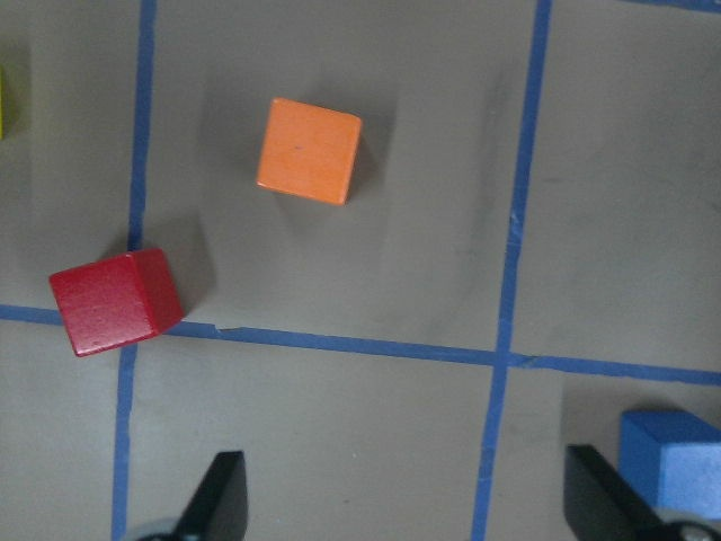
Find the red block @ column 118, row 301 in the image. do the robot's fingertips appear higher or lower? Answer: Lower.
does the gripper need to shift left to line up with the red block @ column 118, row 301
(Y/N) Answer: Y.
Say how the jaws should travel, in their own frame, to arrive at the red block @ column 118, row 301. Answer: Left by 5.8 inches, then up by 1.2 inches, then forward by 5.2 inches.
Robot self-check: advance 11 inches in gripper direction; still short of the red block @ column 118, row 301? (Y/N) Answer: N.
